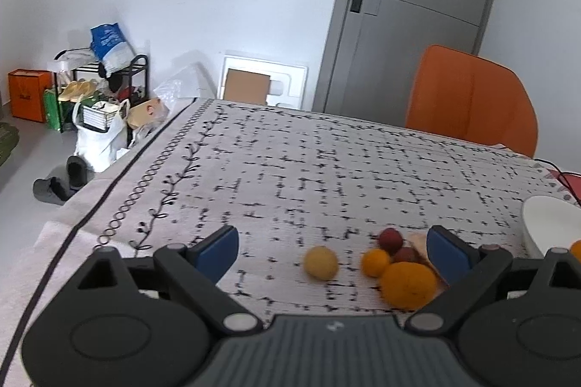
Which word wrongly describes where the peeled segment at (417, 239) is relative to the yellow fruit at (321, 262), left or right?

Left.

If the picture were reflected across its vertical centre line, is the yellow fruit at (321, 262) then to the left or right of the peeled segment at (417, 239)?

Right.

